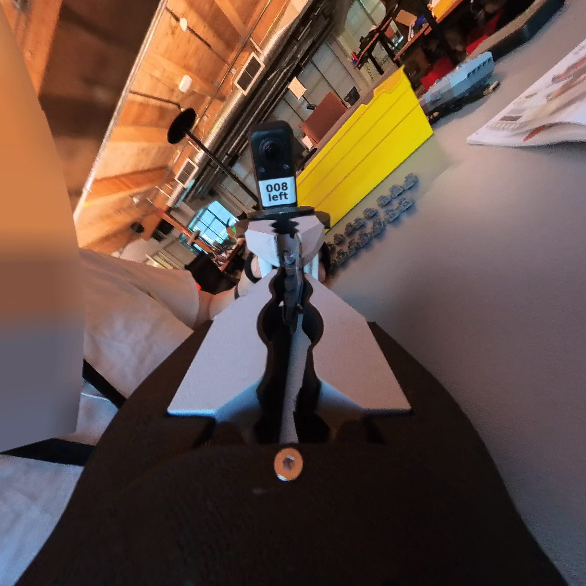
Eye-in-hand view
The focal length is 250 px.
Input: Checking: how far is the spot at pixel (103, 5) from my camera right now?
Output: 223.9 cm or so.
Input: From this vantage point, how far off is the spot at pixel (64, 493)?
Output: 20.2 cm.
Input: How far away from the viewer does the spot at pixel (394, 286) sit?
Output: 21.2 cm from the camera.
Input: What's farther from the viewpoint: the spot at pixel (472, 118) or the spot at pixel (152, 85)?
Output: That's the spot at pixel (152, 85).
